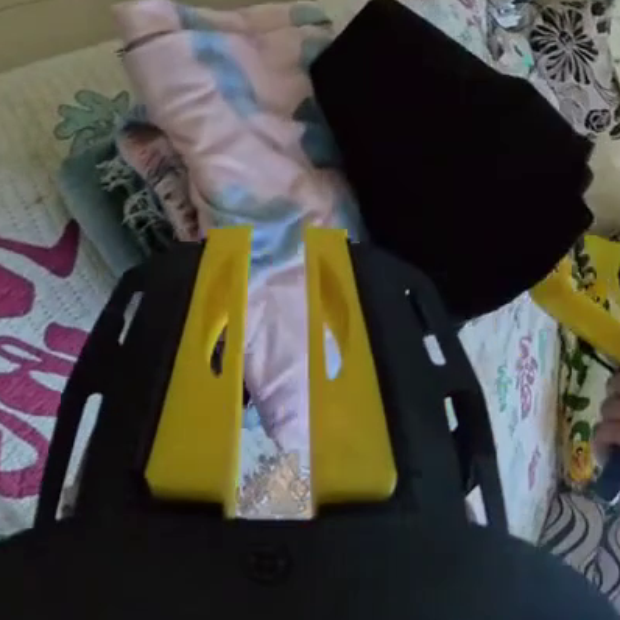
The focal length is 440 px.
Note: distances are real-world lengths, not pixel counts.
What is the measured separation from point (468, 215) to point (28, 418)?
0.33 m

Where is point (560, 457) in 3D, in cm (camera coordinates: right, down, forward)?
(85.7, 53.8, 136.8)

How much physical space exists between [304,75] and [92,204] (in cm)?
17.4

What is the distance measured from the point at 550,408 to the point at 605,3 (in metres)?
1.53

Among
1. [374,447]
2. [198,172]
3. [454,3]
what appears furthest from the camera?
[454,3]

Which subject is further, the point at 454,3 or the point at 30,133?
the point at 454,3

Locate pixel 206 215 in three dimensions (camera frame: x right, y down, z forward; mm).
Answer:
(-45, -40, 182)

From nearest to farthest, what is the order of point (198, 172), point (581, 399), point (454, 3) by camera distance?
point (198, 172)
point (454, 3)
point (581, 399)

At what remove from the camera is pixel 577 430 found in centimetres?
129.8

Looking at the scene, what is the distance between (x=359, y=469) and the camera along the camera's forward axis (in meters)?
0.07

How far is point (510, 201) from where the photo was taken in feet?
0.89

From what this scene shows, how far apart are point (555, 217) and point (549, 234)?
12 millimetres

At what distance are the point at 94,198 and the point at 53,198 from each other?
0.05 metres

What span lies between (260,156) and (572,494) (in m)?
1.65

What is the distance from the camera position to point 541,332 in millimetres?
1177

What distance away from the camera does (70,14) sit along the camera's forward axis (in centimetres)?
62.5

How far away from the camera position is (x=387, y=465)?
0.234ft

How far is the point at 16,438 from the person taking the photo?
0.25 metres

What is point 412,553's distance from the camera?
0.06 m

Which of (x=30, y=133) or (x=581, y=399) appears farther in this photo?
(x=581, y=399)

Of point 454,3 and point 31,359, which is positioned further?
point 454,3

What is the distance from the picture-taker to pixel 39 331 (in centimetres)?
25.8

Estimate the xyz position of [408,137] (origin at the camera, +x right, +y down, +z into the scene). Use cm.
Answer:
(7.0, -11.6, 28.2)
